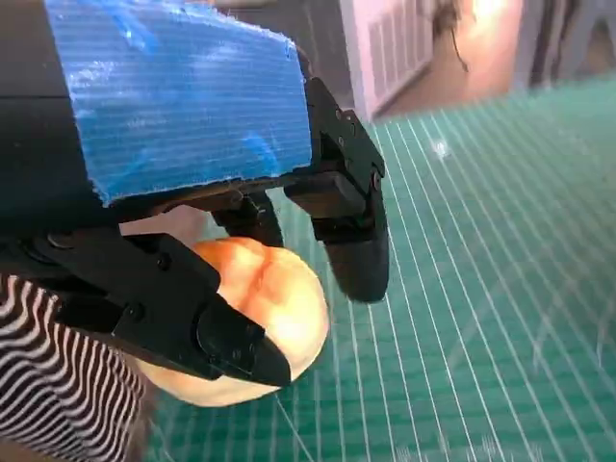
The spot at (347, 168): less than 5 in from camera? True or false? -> True.
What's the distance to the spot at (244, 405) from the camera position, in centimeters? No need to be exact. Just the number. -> 24
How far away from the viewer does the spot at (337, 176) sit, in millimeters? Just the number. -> 83
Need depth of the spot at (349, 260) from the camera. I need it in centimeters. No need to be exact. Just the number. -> 11
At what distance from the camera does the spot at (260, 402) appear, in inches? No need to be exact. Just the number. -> 10
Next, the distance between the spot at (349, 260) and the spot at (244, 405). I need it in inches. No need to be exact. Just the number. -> 7
